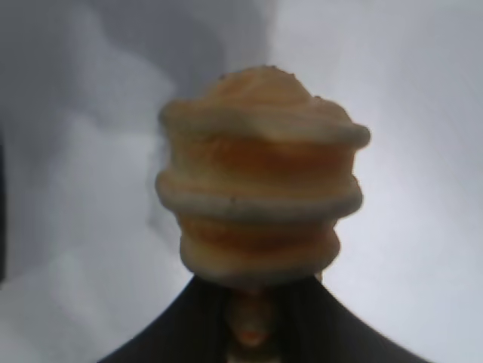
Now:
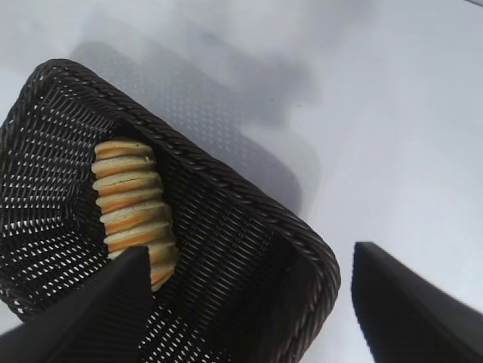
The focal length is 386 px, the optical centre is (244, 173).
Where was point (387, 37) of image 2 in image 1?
out of view
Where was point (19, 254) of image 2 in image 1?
out of view
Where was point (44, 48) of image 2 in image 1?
out of view
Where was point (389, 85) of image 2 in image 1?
out of view
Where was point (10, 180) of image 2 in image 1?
out of view
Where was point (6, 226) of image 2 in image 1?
out of view
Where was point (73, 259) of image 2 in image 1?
out of view
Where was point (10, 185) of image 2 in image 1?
out of view
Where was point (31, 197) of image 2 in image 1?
out of view
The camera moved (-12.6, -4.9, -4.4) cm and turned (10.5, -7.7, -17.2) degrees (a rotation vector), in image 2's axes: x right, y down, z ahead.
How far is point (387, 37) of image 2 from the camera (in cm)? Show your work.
Same point in image 1: out of view, so can't triangulate
Depth: about 36.8 cm
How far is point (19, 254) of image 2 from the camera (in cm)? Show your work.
Same point in image 1: out of view, so can't triangulate
Depth: about 34.9 cm
